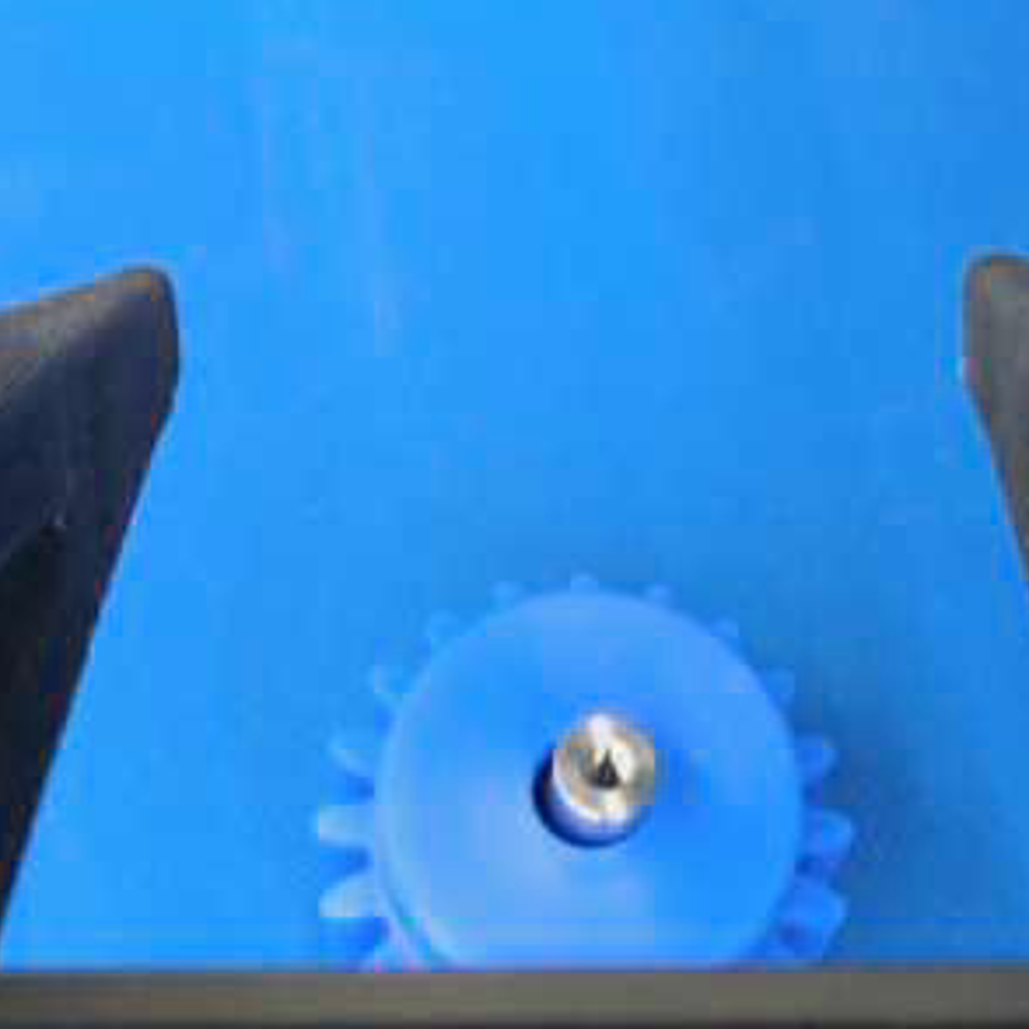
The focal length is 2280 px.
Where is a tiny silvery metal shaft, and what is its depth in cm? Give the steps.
Pixel: (603, 782)
Edge pixels: (589, 845), (615, 714)
Size in the image = √((615 - 589)² + (845 - 714)²) = 134 px
Physical size ≈ 1.5 cm
Depth = focal length · physical size / size in the image = 2280 · 1.5 / 134 = 25.5 cm
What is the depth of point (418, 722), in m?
0.263
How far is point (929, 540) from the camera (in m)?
0.325
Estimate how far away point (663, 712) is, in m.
0.264
